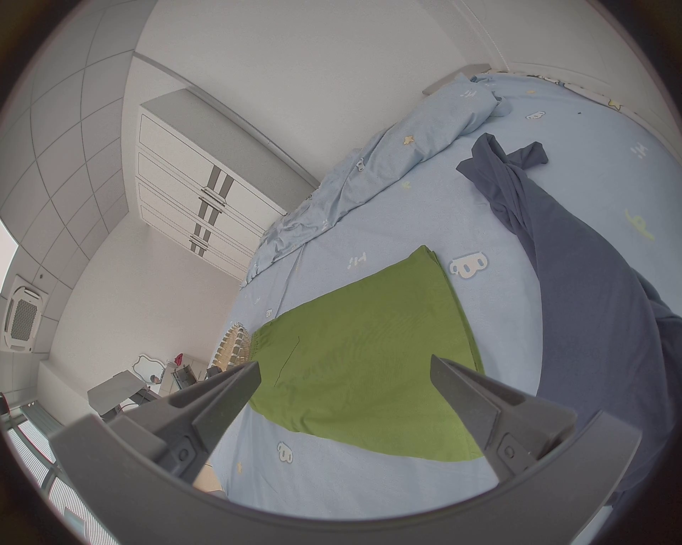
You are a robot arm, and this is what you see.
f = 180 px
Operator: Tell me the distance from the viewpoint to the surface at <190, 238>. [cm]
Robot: ~177.0cm
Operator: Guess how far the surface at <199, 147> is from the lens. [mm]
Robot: ~907mm
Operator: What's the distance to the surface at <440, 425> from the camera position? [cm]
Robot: ~12.2cm
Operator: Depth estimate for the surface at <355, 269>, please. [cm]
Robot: ~38.7cm
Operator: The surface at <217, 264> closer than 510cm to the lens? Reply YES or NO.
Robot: YES
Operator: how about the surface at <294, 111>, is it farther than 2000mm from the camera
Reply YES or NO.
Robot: NO
